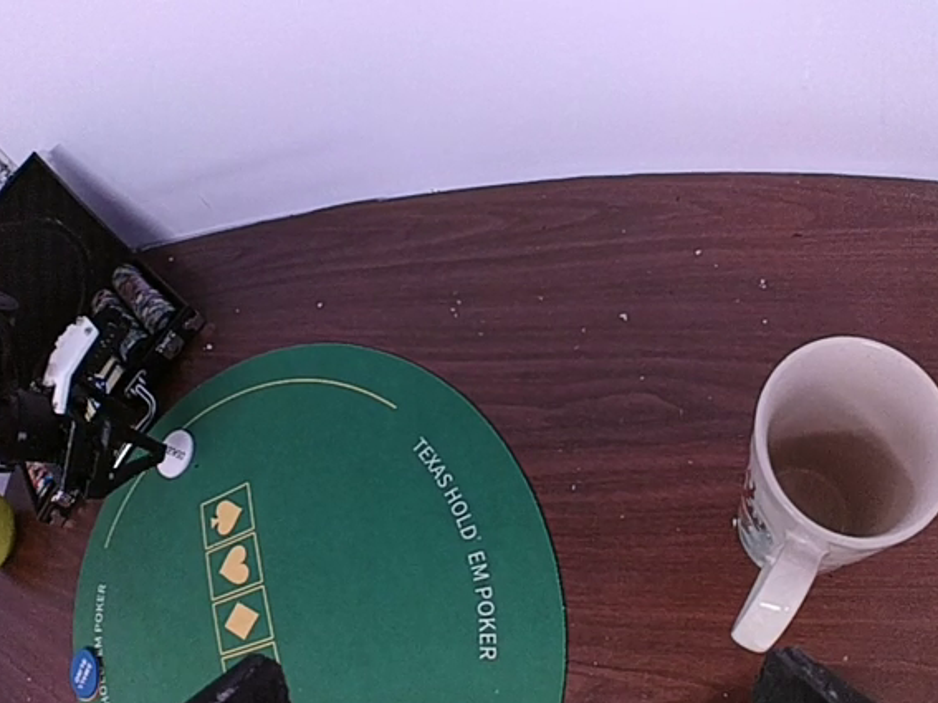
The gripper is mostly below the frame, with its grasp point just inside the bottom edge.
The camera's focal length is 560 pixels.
Robot, how far are your fingertips from the mug at column 854, row 454?
Approximately 25.4 cm.
